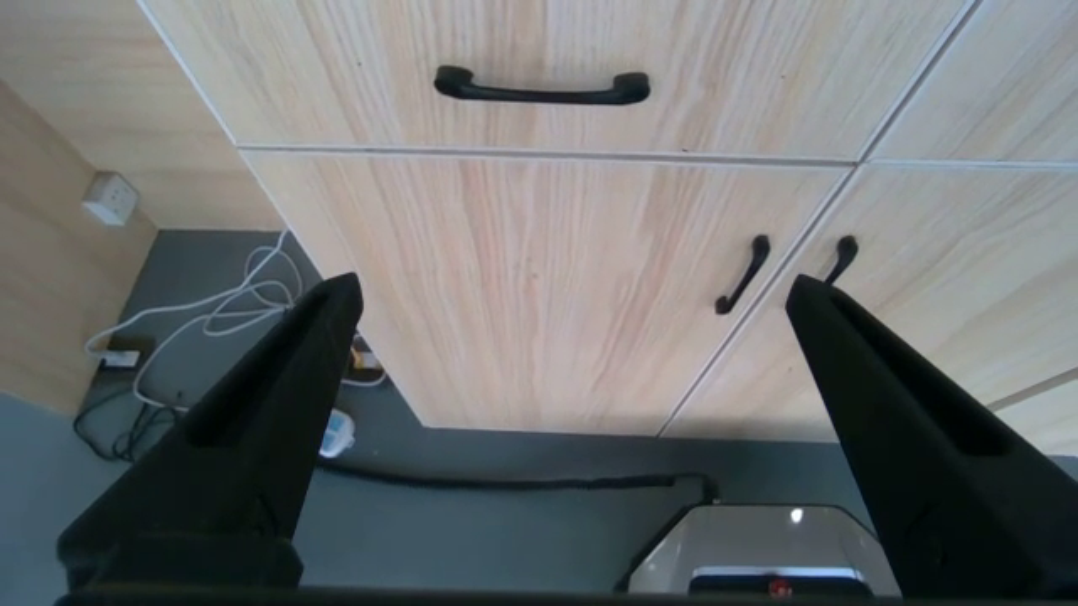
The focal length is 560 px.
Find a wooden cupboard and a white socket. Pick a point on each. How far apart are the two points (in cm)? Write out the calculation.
Wooden cupboard: pixel (539, 287), depth ≈ 55.8 cm
White socket: pixel (110, 199), depth ≈ 109.6 cm
Difference in the image plane ≈ 86.5 cm
Depth difference = 109.6 − 55.8 = 53.8 cm
Straight-line distance = √(difference in the image plane² + depth difference²) = √(86.5² + 53.8²) = 101.9 cm
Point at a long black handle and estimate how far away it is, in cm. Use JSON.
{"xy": [541, 96], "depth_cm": 33.1}
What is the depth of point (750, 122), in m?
0.36
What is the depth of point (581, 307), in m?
0.59
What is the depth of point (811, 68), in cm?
32.5
